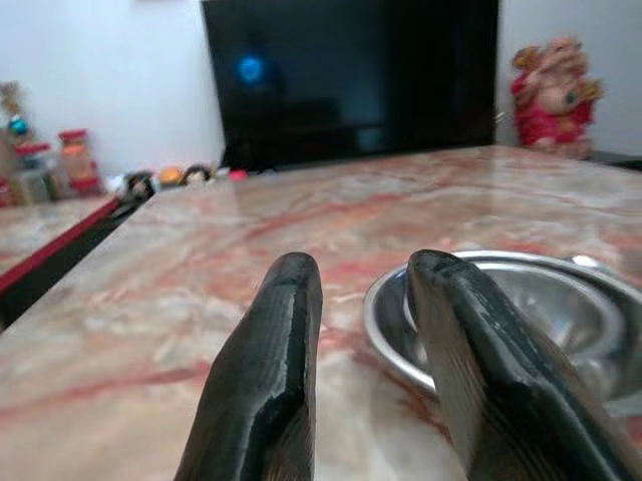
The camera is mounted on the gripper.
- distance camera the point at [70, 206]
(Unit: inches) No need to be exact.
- About 36in
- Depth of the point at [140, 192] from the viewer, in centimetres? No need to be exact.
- About 157cm
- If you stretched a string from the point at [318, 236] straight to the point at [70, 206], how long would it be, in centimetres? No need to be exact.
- About 68cm
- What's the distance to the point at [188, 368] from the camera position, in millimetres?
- About 305mm
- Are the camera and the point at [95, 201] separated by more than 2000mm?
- No
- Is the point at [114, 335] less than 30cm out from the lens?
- No
